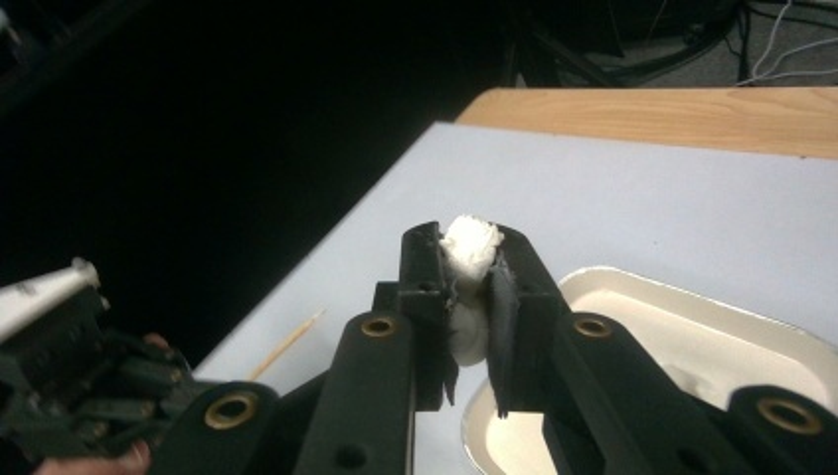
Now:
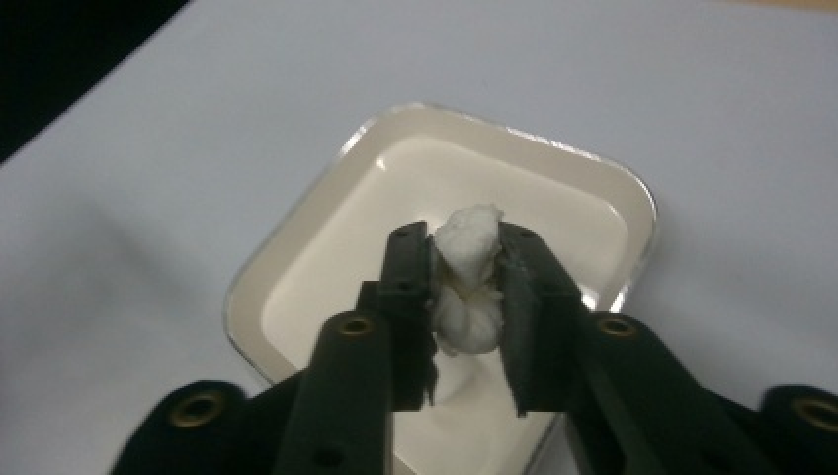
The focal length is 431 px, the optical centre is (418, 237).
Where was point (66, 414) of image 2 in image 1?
out of view
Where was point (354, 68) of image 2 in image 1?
[536, 227]
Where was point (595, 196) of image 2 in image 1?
[781, 353]
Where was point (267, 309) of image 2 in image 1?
[491, 431]
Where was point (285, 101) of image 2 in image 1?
hidden
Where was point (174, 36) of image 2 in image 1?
[383, 198]
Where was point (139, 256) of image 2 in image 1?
hidden
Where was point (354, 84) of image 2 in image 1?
[538, 241]
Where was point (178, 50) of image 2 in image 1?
[388, 209]
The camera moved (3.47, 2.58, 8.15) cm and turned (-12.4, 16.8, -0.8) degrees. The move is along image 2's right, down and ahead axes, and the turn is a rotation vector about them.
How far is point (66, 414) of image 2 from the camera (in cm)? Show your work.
Match in image 1: out of view, so can't triangulate
Depth by eye ≈ 21.6 cm
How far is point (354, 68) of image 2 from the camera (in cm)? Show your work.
Match in image 1: (536, 227)
Lens distortion: small
Without the rotation = (536, 227) rotated by (12.4, -16.8, 0.8) degrees = (409, 134)
Shift in y = 134 − 68 = 66 px
Pixels from centre = 134 − 237 = -103 px
Depth = (focal length × move down − pixels from centre × move ahead) / shift = (431 × 2.58 − (-103) × 8.15) / 66 = (1111.98 − (-839.45)) / 66 = 1951.43 / 66 = 29.6 cm
